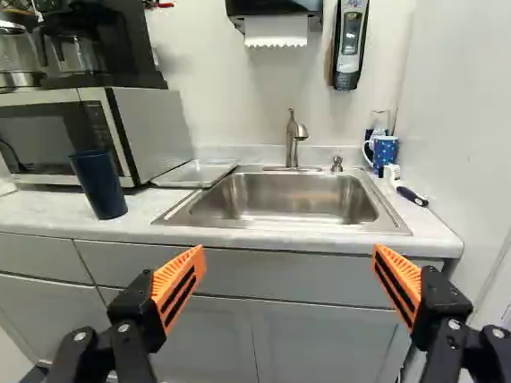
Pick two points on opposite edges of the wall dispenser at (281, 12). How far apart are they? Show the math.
Real size: about 28.4 cm
Edge pixels: (227, 12), (321, 12)
Apparent size = 321 - 227 = 94 px
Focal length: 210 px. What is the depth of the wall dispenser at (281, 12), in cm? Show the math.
Depth = focal length * real size / apparent size = 210 * 28.4 / 94 = 63.4 cm
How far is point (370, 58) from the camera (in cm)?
80.9
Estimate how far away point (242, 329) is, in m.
0.62
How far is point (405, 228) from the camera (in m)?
0.49
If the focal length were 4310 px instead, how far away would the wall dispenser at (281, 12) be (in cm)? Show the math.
Depth = focal length * real size / apparent size = 4310 * 28.4 / 94 = 1302.2 cm
